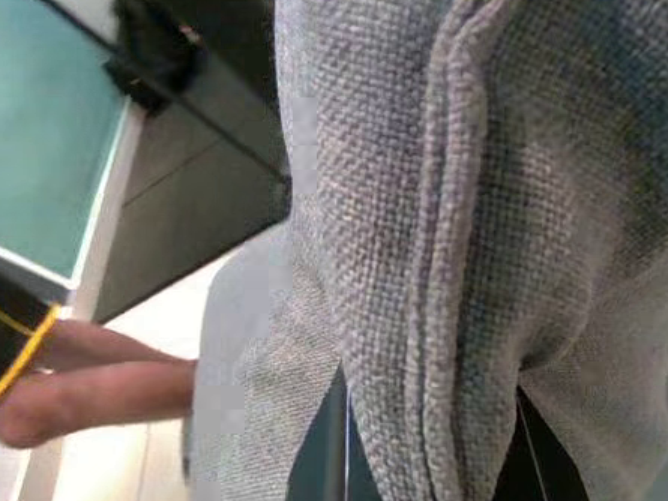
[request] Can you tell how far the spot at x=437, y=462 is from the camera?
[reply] 6.0 cm.
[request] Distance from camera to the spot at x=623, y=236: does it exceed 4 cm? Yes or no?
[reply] Yes.
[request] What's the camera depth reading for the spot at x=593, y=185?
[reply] 6.5 cm.
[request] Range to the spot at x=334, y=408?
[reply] 7.4 cm.
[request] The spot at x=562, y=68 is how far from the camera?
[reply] 6.1 cm.
